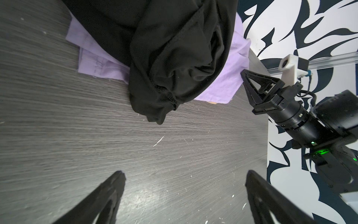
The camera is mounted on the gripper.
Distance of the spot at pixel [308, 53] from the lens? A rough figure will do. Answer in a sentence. In this image, the depth of the spot at pixel [308, 53] is roughly 23 inches.
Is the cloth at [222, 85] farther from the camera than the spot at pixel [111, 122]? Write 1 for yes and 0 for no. 1
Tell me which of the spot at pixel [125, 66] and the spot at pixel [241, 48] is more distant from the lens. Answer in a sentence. Of the spot at pixel [125, 66] and the spot at pixel [241, 48], the one farther from the camera is the spot at pixel [241, 48].
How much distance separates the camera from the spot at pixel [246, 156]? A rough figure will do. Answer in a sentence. The estimated depth of the spot at pixel [246, 156] from the camera is 18 inches.
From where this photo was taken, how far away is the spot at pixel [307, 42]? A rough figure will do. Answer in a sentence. From the viewpoint of this photo, the spot at pixel [307, 42] is 20 inches away.
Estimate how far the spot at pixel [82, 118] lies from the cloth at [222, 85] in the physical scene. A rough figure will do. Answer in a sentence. The estimated distance from the spot at pixel [82, 118] to the cloth at [222, 85] is 10 inches.
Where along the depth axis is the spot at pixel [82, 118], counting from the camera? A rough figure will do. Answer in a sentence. The camera depth at the spot at pixel [82, 118] is 6 inches.
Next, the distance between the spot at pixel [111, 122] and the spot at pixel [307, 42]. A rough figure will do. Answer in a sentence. A straight line from the spot at pixel [111, 122] to the spot at pixel [307, 42] would be 29 inches long.
